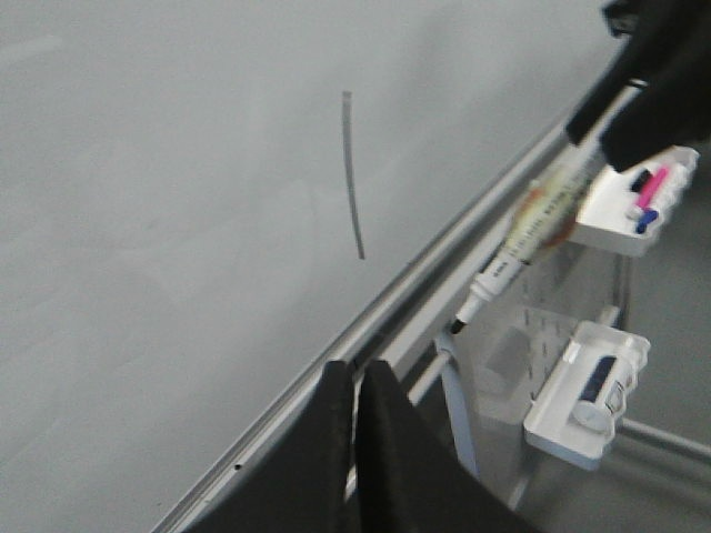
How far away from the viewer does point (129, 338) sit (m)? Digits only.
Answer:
0.202
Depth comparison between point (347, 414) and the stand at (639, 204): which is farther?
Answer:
stand at (639, 204)
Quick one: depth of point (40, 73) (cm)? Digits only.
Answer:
15.8
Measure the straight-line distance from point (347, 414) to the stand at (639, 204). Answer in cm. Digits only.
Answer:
57.4
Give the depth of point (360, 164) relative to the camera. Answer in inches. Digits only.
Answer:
11.3
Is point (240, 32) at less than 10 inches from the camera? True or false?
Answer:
True.
